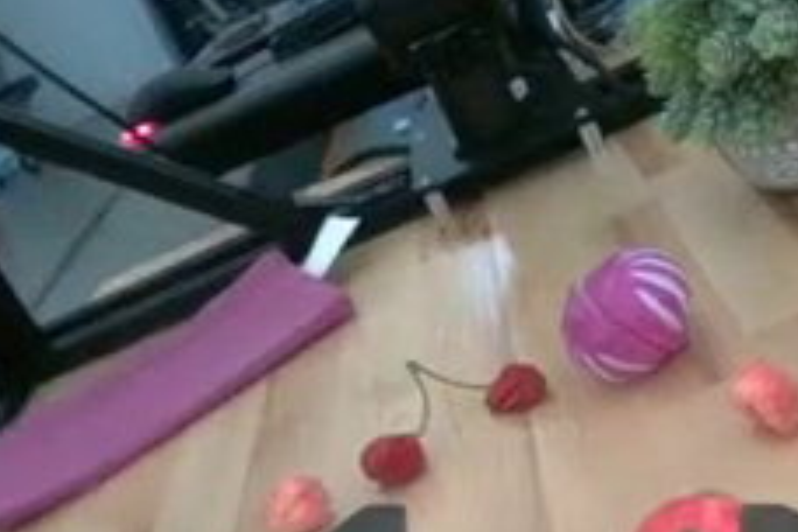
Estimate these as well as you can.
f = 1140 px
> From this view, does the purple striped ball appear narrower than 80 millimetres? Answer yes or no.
yes
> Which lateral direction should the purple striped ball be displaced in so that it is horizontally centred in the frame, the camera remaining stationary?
left
